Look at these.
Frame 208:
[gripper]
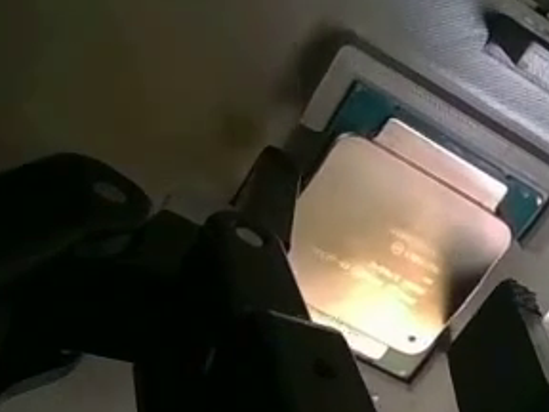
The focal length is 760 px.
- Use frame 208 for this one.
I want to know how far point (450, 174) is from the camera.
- 14.7 centimeters
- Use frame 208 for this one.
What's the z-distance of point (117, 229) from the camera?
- 10.9 centimeters
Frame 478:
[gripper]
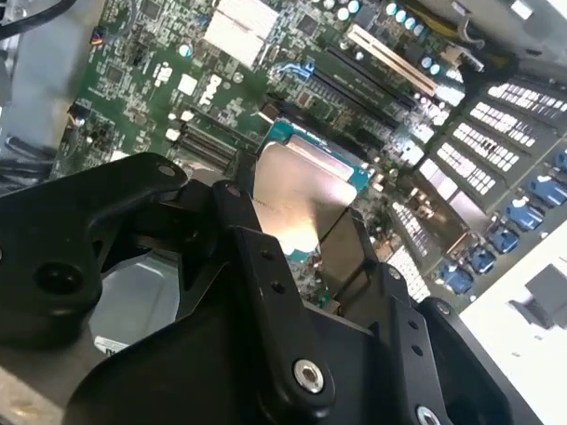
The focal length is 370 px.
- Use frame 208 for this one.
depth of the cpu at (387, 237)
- 15.0 centimeters
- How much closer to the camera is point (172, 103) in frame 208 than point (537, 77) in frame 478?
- 9.0 centimeters
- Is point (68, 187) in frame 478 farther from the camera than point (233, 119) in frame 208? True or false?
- false
